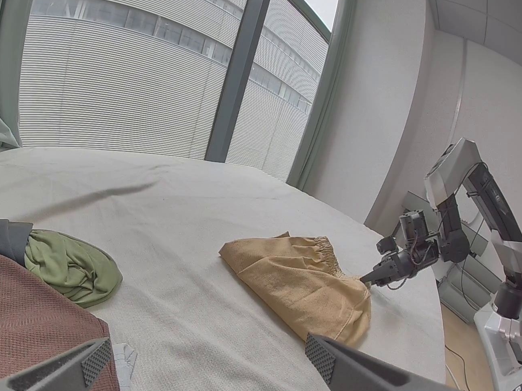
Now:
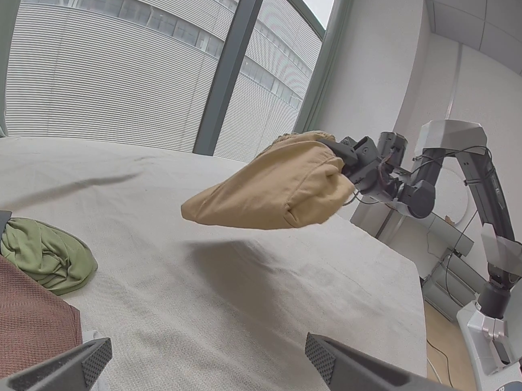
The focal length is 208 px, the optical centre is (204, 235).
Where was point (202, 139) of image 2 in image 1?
[213, 146]
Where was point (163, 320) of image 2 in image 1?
[191, 331]
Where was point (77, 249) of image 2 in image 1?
[102, 261]
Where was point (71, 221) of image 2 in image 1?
[92, 232]
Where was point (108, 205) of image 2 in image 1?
[127, 215]
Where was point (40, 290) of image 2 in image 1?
[67, 303]
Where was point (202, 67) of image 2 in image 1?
[209, 74]
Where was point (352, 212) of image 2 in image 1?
[367, 215]
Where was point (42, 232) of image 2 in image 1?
[66, 245]
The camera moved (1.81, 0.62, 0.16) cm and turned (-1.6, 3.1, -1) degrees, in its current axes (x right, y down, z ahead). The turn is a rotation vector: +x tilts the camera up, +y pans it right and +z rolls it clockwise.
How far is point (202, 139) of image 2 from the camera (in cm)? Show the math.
Match in image 1: (213, 146)
Lens distortion: too large to triangulate
Depth by eye ≈ 145.4 cm
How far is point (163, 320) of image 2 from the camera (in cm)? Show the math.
Match in image 1: (191, 331)
Lens distortion: too large to triangulate
Depth by eye ≈ 23.0 cm
